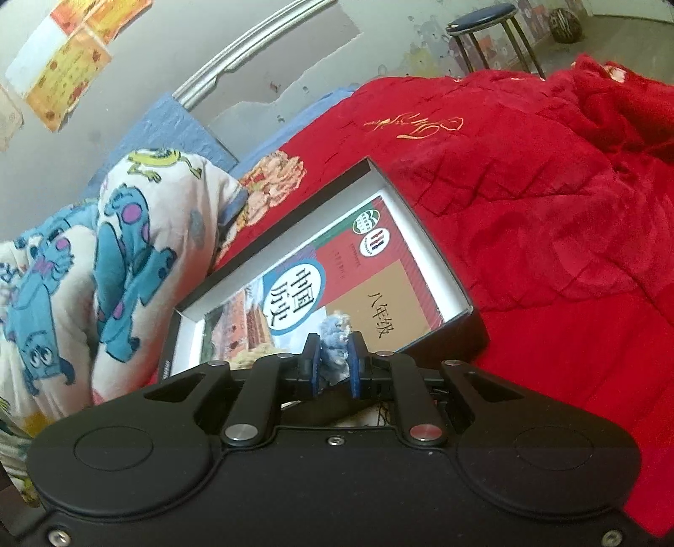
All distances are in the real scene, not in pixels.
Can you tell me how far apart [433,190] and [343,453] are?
0.245 meters

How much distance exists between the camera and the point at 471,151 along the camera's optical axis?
0.228 meters

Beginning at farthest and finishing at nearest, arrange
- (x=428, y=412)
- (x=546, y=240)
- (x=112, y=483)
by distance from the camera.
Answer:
(x=546, y=240)
(x=428, y=412)
(x=112, y=483)

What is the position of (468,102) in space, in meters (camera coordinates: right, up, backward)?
(0.166, 0.204, -0.330)

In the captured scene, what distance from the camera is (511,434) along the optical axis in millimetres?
50

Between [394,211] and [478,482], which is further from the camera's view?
[394,211]

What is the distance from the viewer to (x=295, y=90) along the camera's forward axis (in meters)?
1.024

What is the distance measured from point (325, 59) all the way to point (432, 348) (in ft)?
3.885

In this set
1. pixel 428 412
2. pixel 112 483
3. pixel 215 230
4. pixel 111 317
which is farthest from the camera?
pixel 215 230

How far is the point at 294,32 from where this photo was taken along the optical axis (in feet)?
3.010

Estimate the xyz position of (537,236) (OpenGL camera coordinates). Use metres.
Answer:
(0.129, 0.018, -0.170)

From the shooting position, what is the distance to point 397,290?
8.60 inches

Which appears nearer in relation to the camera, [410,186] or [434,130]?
[410,186]

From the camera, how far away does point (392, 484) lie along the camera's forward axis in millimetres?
42

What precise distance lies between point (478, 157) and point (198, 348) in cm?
35.9

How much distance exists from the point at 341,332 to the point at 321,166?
1.193 ft

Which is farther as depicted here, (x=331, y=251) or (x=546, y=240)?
(x=331, y=251)

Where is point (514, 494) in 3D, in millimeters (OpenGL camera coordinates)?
(29, -37, -34)

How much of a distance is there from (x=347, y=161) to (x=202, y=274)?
0.277m

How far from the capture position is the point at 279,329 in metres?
0.275

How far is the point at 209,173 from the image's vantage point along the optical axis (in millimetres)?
550

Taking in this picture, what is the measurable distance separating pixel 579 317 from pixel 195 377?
0.569 feet

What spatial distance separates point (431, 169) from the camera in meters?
0.265
